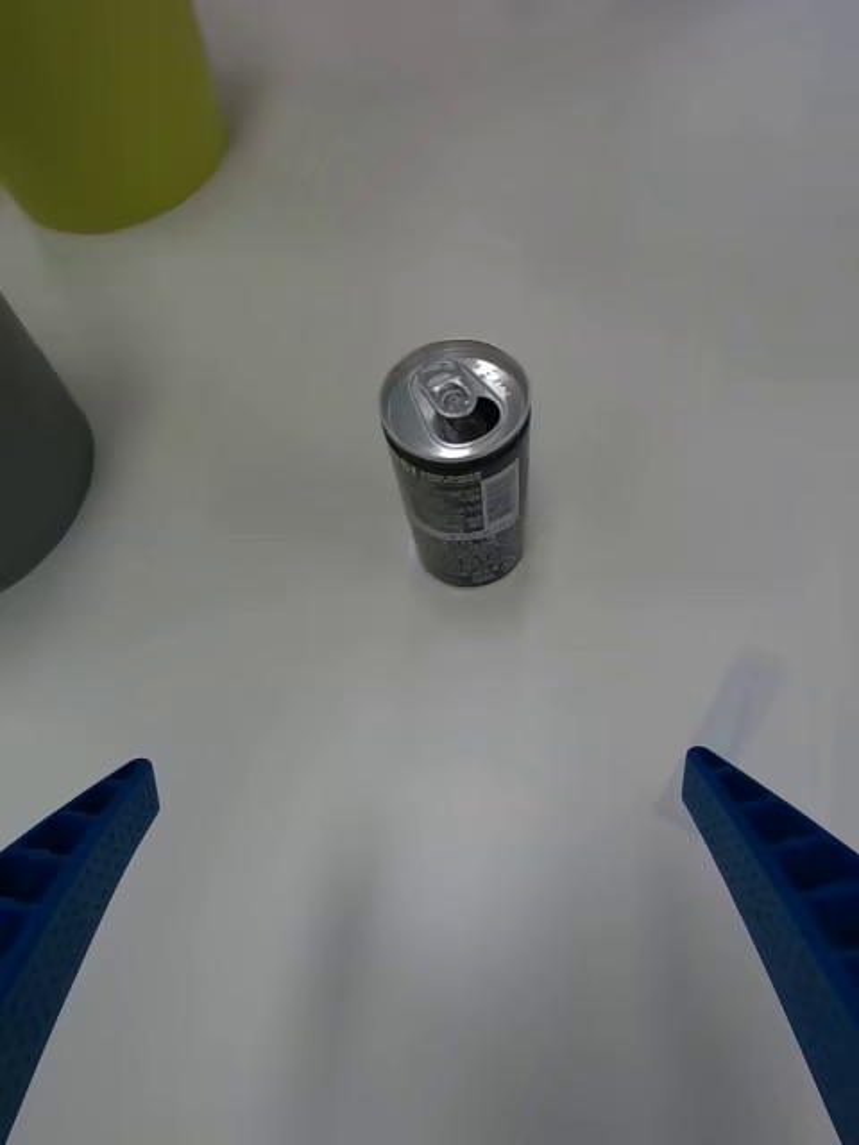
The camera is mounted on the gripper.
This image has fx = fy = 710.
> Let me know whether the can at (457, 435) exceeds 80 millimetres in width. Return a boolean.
false
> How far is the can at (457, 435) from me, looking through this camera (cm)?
23.7
